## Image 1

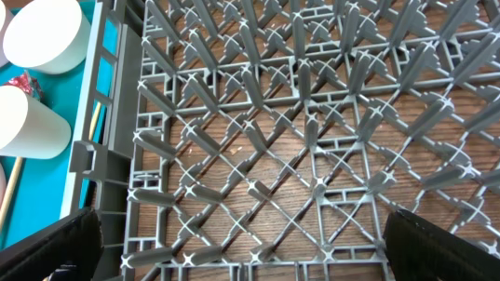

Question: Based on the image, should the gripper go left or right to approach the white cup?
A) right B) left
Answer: B)

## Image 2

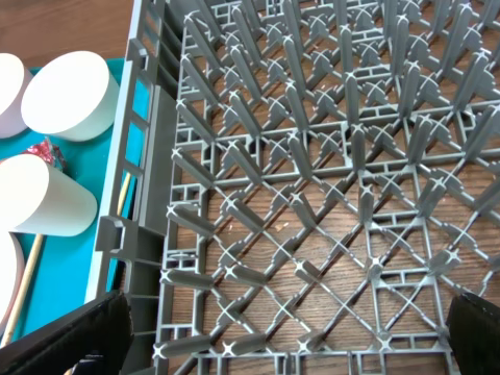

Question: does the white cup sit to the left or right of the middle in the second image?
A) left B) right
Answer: A)

